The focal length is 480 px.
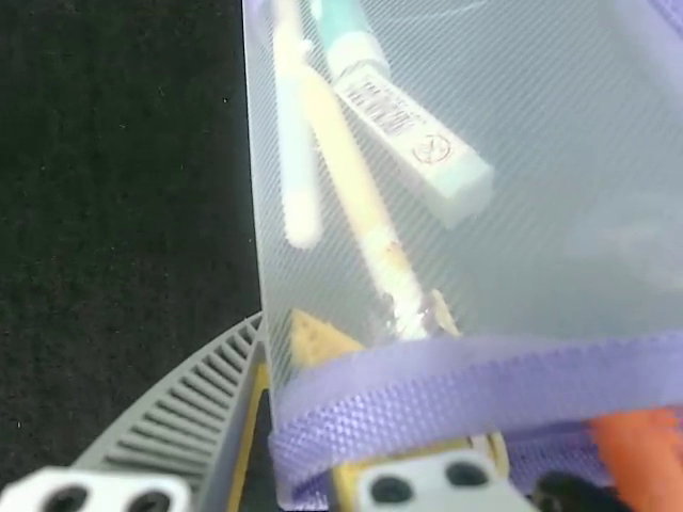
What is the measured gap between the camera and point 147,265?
24.5cm

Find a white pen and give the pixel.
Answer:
[296, 128]

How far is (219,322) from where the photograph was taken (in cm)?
25.2

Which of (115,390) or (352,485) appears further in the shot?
(115,390)

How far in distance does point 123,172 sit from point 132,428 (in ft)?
0.605

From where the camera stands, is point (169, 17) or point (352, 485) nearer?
point (352, 485)

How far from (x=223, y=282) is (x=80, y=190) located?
0.268 ft

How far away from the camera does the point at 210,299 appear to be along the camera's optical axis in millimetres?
249

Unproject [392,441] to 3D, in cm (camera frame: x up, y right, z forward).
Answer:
(-2.9, 0.9, 7.3)

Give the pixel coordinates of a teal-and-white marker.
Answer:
[411, 122]

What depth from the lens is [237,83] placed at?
0.227 meters

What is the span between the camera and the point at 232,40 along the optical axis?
223 millimetres

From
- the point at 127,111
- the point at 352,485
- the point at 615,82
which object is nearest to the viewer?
the point at 352,485

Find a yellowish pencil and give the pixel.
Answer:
(358,204)

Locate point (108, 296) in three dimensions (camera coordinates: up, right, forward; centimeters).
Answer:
(-2.4, -11.3, 24.8)

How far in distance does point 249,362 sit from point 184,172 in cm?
15.9

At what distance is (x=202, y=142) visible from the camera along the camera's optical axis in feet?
0.763

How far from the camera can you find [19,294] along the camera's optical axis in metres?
0.248

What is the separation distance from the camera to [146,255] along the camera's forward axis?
24.4 centimetres

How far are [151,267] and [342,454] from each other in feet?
0.643
